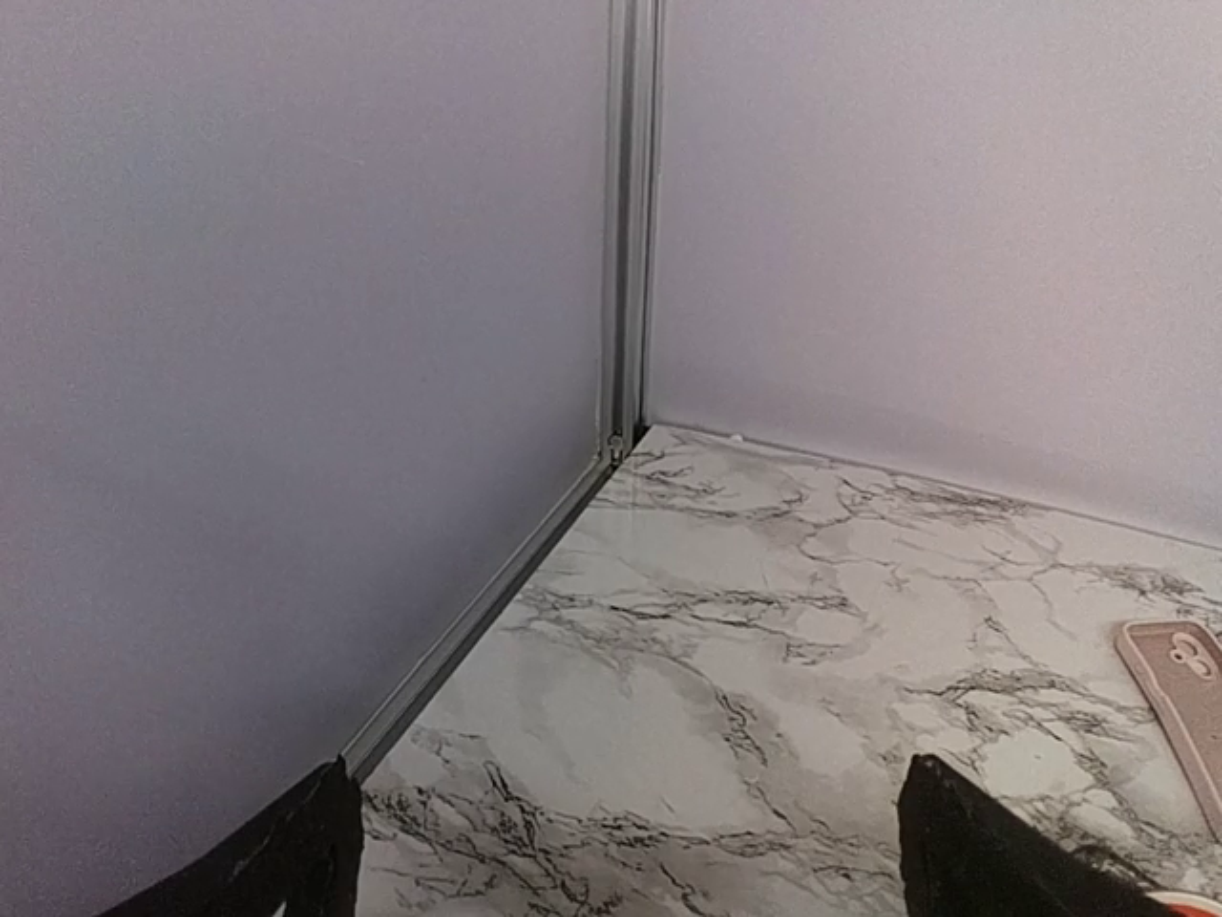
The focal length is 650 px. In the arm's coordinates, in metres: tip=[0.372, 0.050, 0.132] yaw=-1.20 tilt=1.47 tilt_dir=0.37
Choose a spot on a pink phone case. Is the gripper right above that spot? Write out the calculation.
Pink phone case: at (1173, 658)
Spot straight below the gripper: below the image
Offset right in the image: about 0.320 m
Offset up in the image: about 0.125 m
Image right, in the arm's axes = (cos(yaw), sin(yaw)) = (cos(-1.20), sin(-1.20)) = (0.362, -0.932)
Image up, in the arm's axes = (-sin(yaw), cos(yaw)) = (0.932, 0.362)
Move = offset right * image right + offset up * image up = 0.320 * (0.362, -0.932) + 0.125 * (0.932, 0.362) = (0.232, -0.253) m
Goal = tip + move = (0.372, 0.050) + (0.232, -0.253) = (0.604, -0.203) m
Distance to move = sqrt(0.232^2 + (-0.253)^2) = 0.343 m
Lined up (within 0.02 m)? 0.343 >= 0.02, so no
